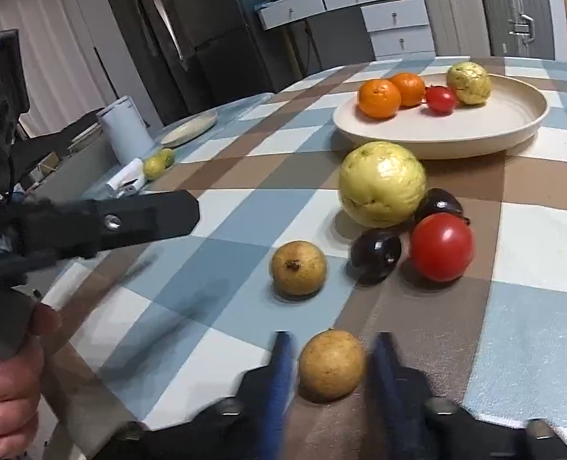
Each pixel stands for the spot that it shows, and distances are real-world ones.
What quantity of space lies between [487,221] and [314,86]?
0.471 metres

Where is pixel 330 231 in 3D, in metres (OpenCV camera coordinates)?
(0.029, 0.001, 0.204)

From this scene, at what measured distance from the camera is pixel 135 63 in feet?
8.770

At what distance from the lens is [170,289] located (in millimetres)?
218

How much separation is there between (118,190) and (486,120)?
0.808 m

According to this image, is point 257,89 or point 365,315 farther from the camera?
point 257,89

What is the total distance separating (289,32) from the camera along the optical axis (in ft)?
6.705

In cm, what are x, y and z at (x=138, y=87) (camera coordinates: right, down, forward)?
(-147.0, -142.5, 287.0)

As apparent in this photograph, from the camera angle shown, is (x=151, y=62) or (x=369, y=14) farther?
(x=151, y=62)

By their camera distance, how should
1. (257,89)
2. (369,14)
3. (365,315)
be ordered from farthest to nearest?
(257,89) → (369,14) → (365,315)

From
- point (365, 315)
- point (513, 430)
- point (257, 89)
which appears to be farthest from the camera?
point (257, 89)

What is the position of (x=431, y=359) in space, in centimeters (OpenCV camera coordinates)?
(5.8, 5.1, 11.5)

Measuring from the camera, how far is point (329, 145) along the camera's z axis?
0.311 meters

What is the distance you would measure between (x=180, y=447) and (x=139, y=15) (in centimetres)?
320.9

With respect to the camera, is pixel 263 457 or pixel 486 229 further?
pixel 486 229

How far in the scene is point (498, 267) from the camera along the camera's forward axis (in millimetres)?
135

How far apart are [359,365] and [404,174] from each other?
3.74 inches

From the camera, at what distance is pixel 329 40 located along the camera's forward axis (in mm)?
2186

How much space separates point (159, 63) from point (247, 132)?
2.733 m

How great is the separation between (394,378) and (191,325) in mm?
130

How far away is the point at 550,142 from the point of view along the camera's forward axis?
199 mm

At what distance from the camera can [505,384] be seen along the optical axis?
0.304ft

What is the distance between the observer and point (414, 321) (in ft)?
0.434
